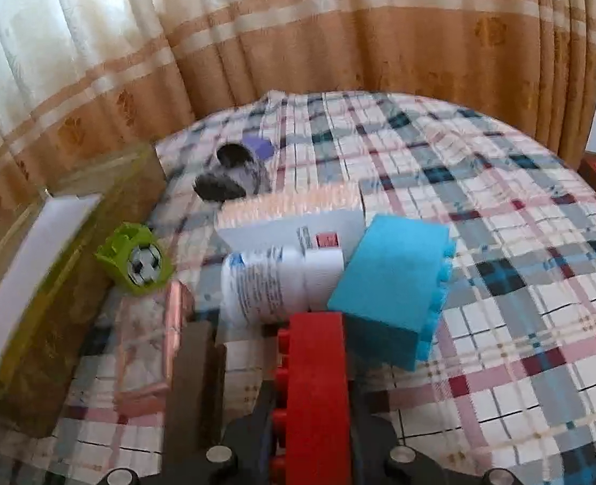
Q1. how much deeper in the frame is the green block at (137, 261) than pixel (357, 328)
I need it in cm. Roughly is fine. Answer in a sentence.
A1. Measured from the camera, the green block at (137, 261) sits behind pixel (357, 328) by 6 centimetres.

Q2. Say the depth of the checked tablecloth at (518, 258). I need it in cm. Roughly is fine. Answer in a sentence.
A2. The camera is separated from the checked tablecloth at (518, 258) by 15 centimetres.

Q3. How far into the scene is the red brick at (317, 398), counting from the camera? I need it in cm. Roughly is fine. Answer in a sentence.
A3. In camera coordinates, the red brick at (317, 398) has a depth of 9 centimetres.

Q4. Say the depth of pixel (501, 204). I need it in cm. Roughly is fine. Answer in a sentence.
A4. The distance from the camera to pixel (501, 204) is 19 centimetres.

Q5. How far back from the lens is pixel (76, 186)? I need it in cm. Roughly is fine. Answer in a sentence.
A5. The estimated depth of pixel (76, 186) from the camera is 35 centimetres.

Q6. Looking at this photo, what's the depth of pixel (430, 434)? I need it in cm. Roughly is fine. Answer in a sentence.
A6. Seen from the camera, pixel (430, 434) lies at a depth of 10 centimetres.

